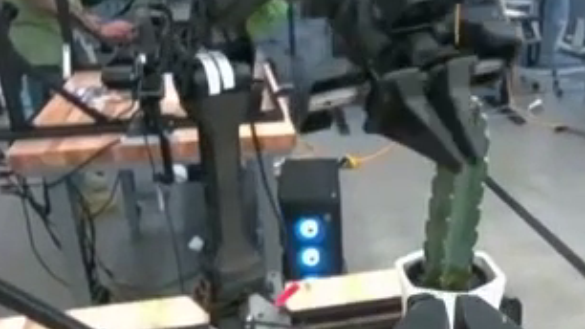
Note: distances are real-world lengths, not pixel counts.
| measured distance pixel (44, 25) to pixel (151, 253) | 979 mm. |
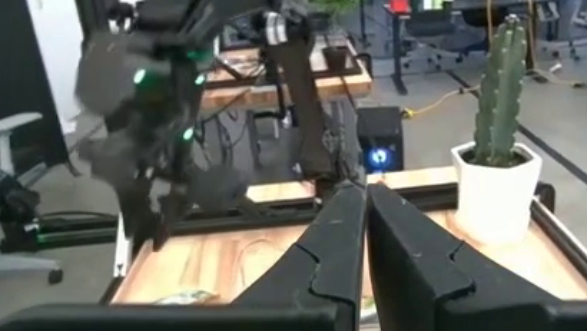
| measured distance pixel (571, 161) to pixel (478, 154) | 2469 mm. |
